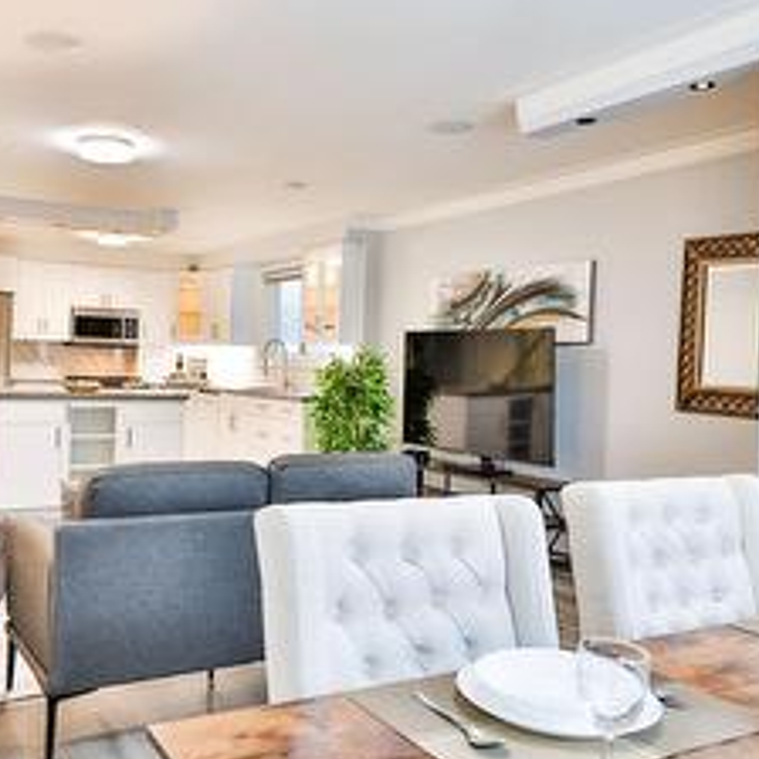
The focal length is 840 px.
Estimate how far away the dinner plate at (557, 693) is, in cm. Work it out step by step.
Opposite edges: (456, 672), (663, 717)
Physical size ≈ 28.1 cm
Size in the image = √((663 - 456)² + (717 - 672)²) = 212 px
Depth = focal length × physical size / size in the image = 840 × 28.1 / 212 = 111.3 cm
